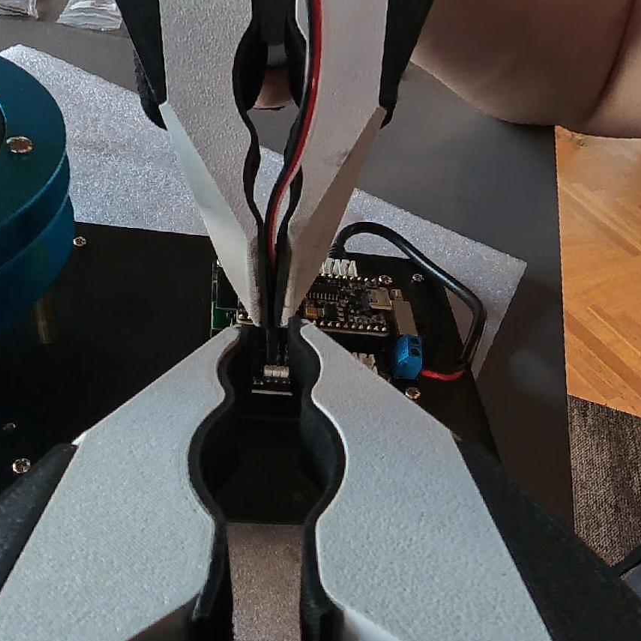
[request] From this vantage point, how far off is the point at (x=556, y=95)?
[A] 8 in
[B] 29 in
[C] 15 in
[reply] C
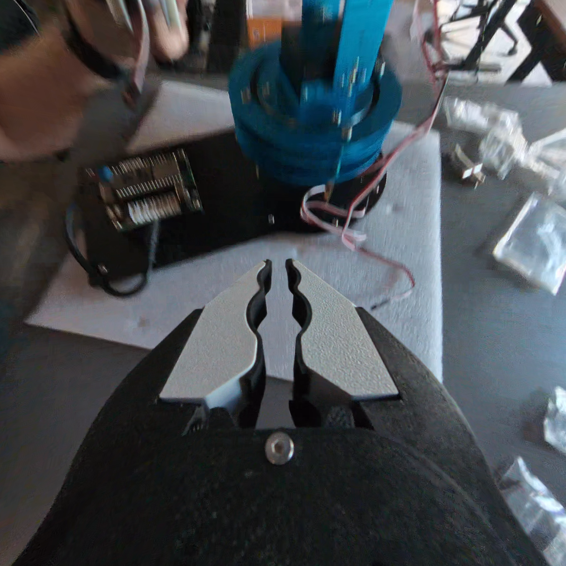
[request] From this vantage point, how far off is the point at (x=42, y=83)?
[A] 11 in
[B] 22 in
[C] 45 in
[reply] A
